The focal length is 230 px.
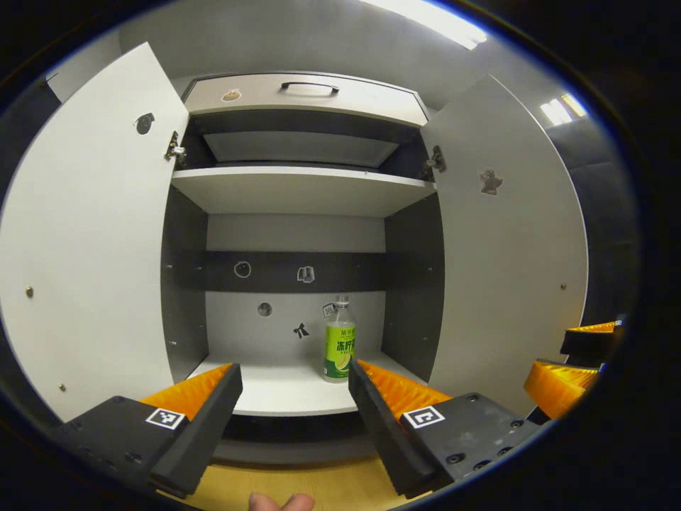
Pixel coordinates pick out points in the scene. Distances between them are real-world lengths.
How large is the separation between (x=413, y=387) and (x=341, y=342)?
0.33m

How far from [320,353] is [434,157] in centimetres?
60.4

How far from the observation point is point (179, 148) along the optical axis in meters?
0.27

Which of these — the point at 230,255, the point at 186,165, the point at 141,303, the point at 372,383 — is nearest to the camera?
the point at 372,383

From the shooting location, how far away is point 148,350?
0.652 feet

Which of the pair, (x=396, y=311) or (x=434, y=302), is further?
(x=396, y=311)

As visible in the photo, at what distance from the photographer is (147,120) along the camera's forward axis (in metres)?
0.16

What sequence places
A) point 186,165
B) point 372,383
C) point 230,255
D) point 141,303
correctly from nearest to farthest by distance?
point 372,383
point 141,303
point 186,165
point 230,255

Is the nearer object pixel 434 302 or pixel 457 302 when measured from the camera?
pixel 457 302

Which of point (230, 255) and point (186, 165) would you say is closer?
point (186, 165)

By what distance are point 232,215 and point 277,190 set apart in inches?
8.47

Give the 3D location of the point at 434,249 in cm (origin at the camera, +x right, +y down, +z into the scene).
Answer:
(19.1, -1.4, 43.0)

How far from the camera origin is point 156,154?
0.691 feet

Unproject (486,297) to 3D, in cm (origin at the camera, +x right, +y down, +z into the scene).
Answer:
(21.6, 6.4, 27.6)

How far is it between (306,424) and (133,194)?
26.78 inches

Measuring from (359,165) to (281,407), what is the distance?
0.72 metres

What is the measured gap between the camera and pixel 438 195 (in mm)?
417

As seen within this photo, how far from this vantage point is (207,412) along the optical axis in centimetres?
7.1

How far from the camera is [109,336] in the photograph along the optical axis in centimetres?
12.6

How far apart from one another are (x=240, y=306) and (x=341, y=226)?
367 millimetres

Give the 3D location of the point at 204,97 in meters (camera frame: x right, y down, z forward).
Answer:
(-0.241, -0.363, 0.281)

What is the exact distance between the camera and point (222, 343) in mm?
504

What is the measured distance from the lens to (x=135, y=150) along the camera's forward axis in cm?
16.0
